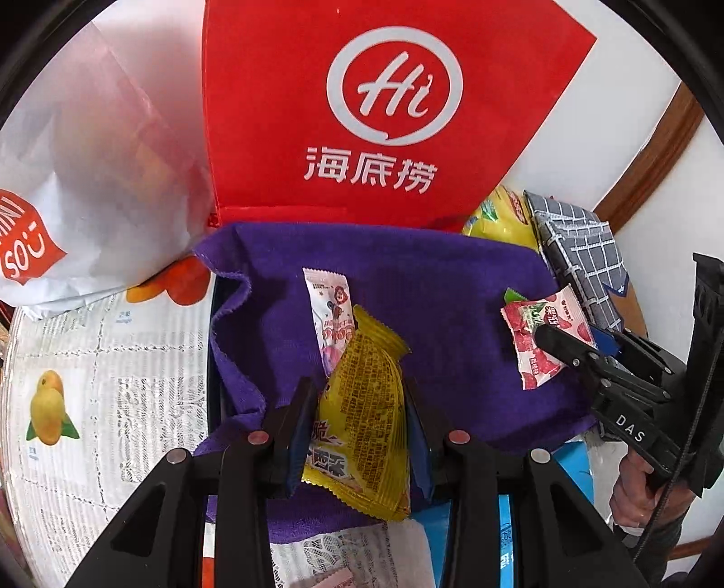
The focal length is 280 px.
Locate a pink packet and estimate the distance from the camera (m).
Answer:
(328, 312), 0.179 m

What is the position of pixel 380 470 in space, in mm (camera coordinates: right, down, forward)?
(9, 60, 95)

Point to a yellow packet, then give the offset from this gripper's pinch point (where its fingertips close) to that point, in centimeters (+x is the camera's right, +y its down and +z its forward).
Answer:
(367, 407), offset (0.4, 0.0, -3.0)

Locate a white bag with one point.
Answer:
[91,181]

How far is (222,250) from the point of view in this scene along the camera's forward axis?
174 mm

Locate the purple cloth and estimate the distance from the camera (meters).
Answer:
(430,281), 0.246 meters

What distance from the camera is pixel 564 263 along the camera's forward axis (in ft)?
0.832

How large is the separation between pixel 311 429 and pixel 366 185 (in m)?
0.167

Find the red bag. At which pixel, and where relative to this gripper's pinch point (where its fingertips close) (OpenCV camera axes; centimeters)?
(385,104), offset (1.7, -16.1, 0.1)

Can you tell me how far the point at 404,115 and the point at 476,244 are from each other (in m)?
0.153

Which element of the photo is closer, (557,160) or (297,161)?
(297,161)

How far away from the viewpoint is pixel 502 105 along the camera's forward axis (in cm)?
12.7

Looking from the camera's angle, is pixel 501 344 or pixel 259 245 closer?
pixel 259 245

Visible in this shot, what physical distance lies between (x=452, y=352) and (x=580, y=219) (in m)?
0.345

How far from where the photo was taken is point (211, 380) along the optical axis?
5.47 inches

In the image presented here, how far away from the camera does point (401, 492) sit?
96 millimetres

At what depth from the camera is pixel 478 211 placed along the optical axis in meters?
0.261

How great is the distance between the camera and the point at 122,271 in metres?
0.155

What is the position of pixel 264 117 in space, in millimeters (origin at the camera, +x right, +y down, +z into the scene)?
(-54, -116, 127)

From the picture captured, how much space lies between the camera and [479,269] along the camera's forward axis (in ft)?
0.868

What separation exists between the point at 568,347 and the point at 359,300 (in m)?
0.159

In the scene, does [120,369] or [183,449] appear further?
[120,369]
